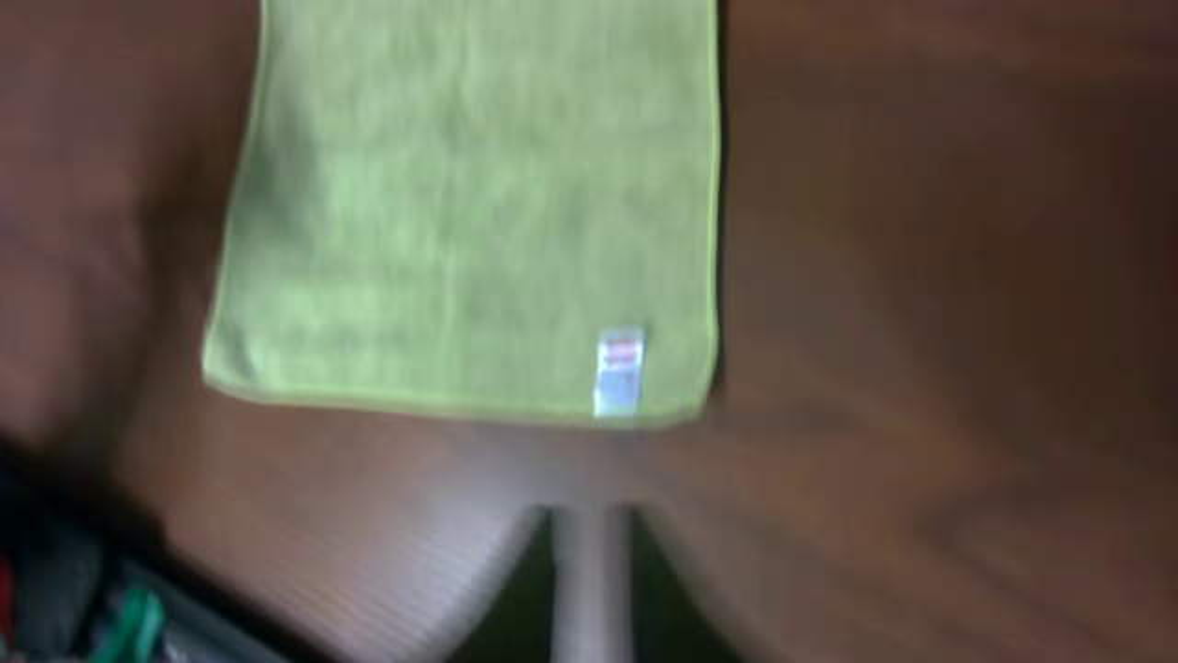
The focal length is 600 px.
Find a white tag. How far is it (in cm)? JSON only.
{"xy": [623, 341], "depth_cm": 30.0}
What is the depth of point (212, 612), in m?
0.316
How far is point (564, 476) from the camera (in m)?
0.295
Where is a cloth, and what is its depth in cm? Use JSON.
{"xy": [472, 209], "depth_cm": 33.8}
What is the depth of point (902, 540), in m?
0.251
